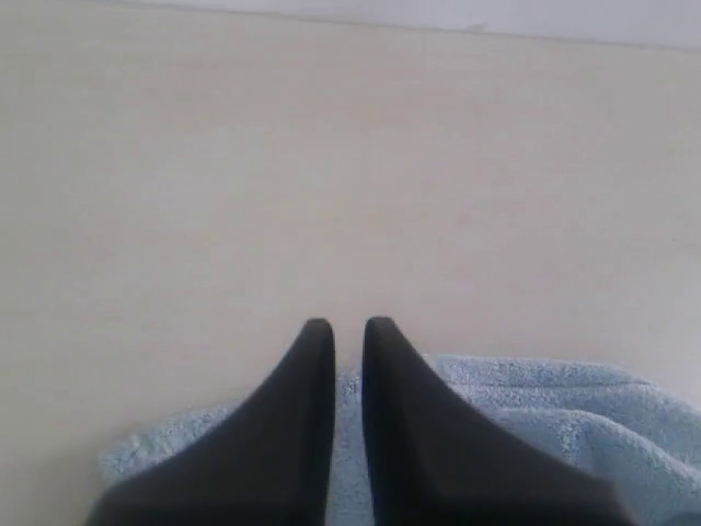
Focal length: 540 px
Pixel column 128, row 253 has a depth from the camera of 304 mm.
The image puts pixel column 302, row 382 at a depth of 86 mm.
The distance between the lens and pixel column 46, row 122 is 333 mm.
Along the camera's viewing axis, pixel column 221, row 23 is 420 mm out.
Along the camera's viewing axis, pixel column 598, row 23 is 538 mm out.
